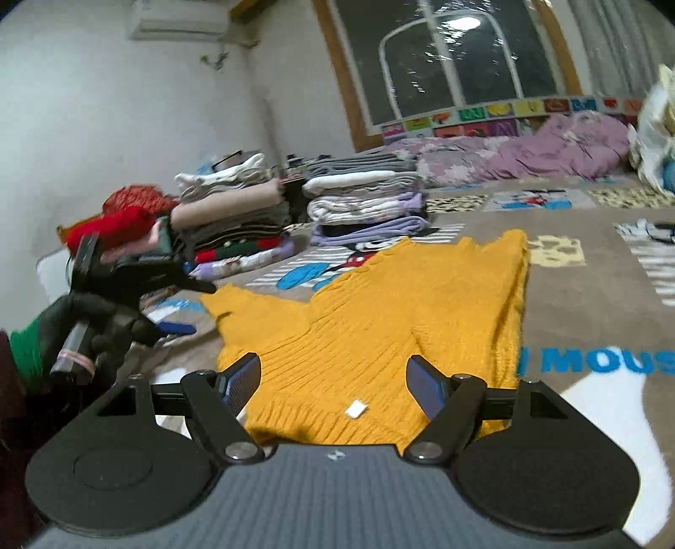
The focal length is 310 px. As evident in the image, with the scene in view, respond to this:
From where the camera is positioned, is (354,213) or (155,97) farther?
(155,97)

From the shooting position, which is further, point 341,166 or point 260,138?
point 260,138

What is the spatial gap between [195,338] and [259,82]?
8.692 feet

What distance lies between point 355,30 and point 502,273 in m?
2.258

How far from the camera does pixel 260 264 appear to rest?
0.683 metres

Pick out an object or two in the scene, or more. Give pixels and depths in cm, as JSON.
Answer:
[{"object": "blanket", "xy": [591, 270], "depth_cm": 27.7}]

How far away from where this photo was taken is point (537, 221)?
0.507 metres

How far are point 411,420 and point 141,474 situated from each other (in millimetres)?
151

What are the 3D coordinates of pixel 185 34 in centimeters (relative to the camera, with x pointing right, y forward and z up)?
(-112.8, 161.7, 190.4)

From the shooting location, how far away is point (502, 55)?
1.233m

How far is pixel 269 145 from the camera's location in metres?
2.370

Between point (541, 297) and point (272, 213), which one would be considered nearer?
point (541, 297)

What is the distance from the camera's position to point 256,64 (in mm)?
2185

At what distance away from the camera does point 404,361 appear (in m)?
0.222

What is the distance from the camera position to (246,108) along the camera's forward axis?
217.8 cm

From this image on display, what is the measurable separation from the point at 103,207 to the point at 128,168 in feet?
1.346

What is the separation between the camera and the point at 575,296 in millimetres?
244

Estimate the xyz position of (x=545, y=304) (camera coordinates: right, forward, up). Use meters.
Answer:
(0.204, 0.253, -0.019)
